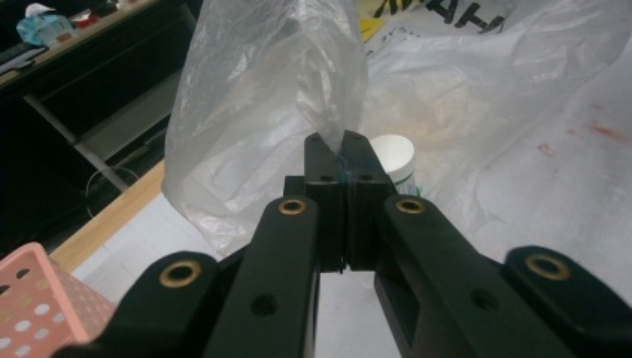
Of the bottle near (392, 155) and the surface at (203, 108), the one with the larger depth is the bottle near (392, 155).
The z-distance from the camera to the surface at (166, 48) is 60 in.
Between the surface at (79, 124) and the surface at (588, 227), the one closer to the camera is the surface at (588, 227).
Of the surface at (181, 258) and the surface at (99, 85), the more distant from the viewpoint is the surface at (99, 85).
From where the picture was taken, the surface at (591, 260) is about 8 in away.
